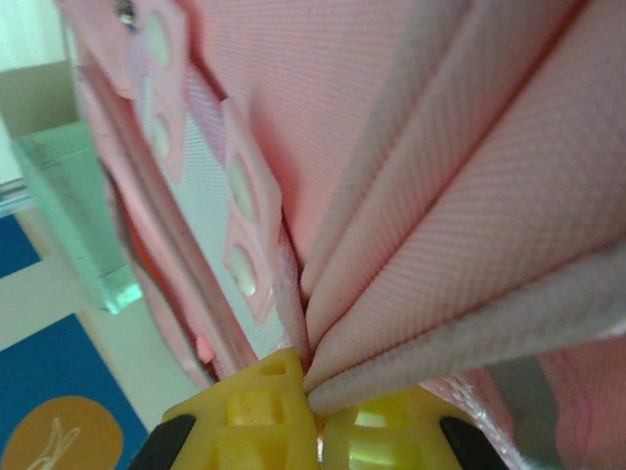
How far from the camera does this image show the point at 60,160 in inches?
18.79

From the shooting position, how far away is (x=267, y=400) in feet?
0.236

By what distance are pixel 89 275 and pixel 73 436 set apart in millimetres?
301

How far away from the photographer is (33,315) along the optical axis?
640mm

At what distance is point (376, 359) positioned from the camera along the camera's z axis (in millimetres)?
62

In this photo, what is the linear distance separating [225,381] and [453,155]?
5.9 centimetres

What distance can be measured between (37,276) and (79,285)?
67 millimetres

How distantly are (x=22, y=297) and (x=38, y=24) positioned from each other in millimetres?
441

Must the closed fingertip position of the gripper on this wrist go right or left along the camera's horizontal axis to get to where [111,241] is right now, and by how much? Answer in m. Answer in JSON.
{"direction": "left", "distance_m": 0.258}

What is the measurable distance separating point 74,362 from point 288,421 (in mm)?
727

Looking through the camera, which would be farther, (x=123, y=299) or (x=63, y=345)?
(x=63, y=345)

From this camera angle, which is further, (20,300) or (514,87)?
(20,300)

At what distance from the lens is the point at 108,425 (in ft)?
2.093

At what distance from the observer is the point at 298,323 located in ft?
0.284

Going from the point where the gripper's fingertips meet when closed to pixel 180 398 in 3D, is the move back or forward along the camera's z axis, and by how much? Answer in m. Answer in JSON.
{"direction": "forward", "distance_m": 0.603}

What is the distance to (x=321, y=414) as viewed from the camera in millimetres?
65

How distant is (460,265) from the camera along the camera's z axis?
4.9cm

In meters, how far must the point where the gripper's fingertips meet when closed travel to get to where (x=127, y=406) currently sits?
0.699

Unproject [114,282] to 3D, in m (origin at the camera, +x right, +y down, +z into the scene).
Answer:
(-0.251, 0.063, 0.491)

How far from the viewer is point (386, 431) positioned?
6.0 cm

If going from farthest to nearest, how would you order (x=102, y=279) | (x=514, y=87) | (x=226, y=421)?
(x=102, y=279), (x=226, y=421), (x=514, y=87)

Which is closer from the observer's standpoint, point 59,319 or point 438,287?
point 438,287

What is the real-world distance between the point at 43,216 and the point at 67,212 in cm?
28.0

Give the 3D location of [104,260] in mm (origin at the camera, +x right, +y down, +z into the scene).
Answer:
(-263, 35, 487)

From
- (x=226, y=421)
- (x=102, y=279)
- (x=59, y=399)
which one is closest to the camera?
(x=226, y=421)

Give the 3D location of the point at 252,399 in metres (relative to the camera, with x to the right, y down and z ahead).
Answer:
(-0.011, 0.031, 0.072)

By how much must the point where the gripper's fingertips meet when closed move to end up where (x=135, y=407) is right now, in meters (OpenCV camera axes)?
(-0.305, 0.270, 0.568)
